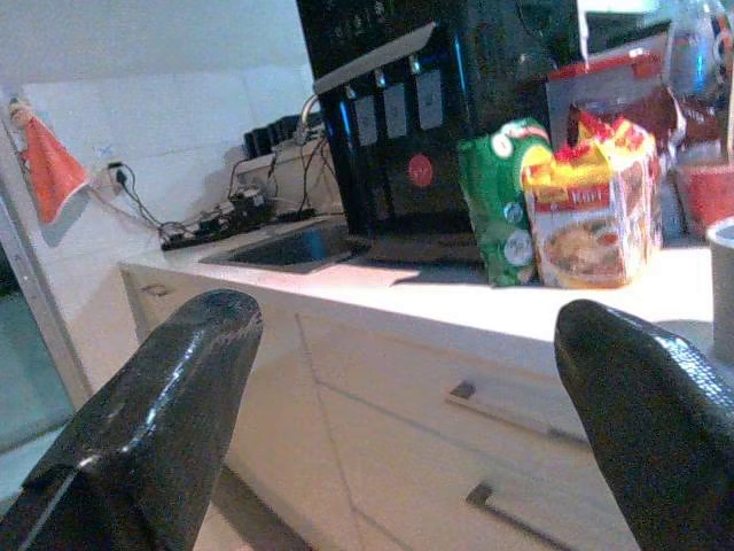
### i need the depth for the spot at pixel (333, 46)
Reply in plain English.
Seen from the camera, the spot at pixel (333, 46) lies at a depth of 26.1 in.

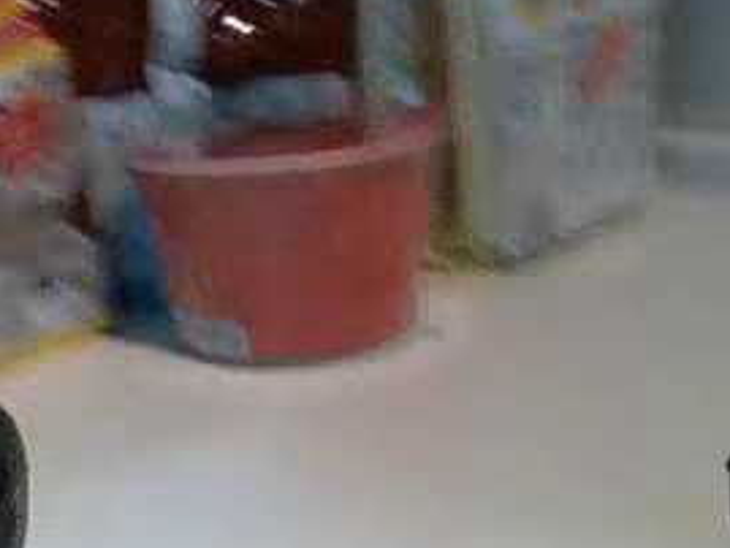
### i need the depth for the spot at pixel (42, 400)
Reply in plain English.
Seen from the camera, the spot at pixel (42, 400) lies at a depth of 16.0 in.

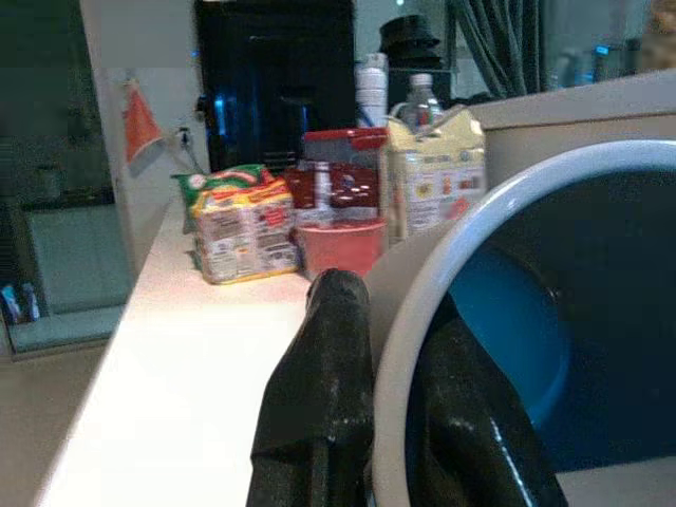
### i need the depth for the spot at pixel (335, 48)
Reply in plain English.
Seen from the camera, the spot at pixel (335, 48) lies at a depth of 30.7 in.

